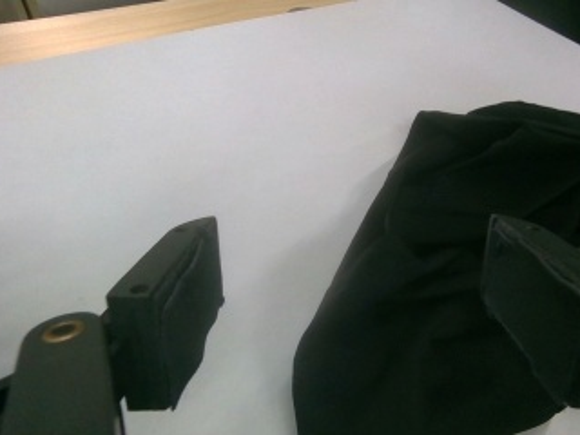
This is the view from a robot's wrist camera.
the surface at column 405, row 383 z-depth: 17.1 cm
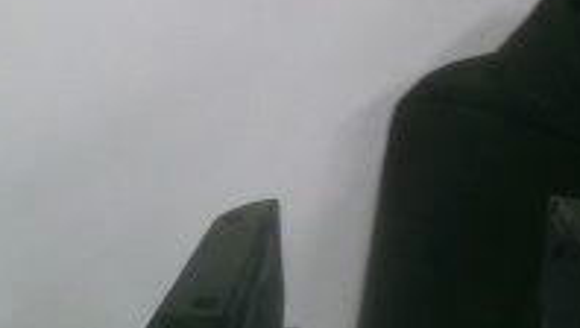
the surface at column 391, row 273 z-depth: 16.5 cm
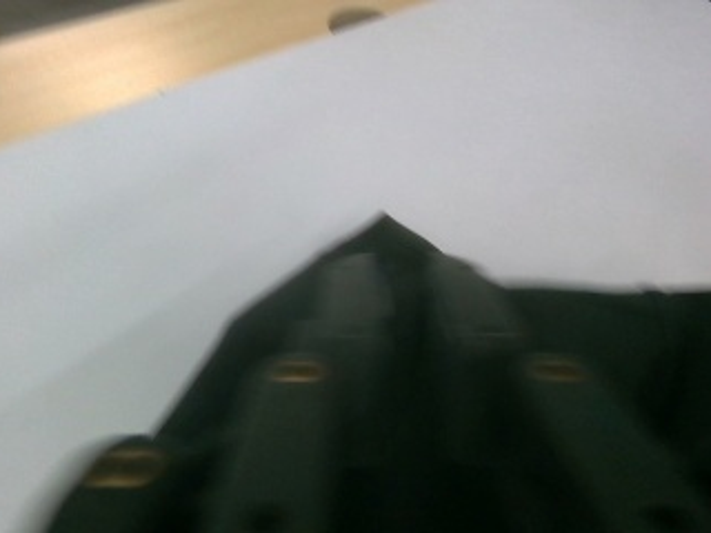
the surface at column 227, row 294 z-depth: 17.7 cm
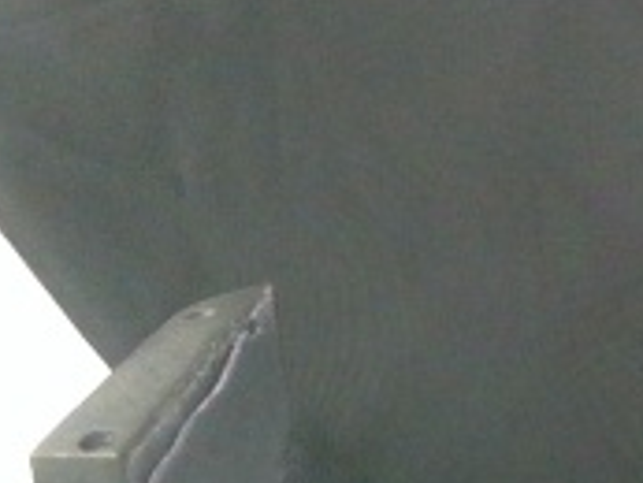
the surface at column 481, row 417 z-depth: 13.6 cm
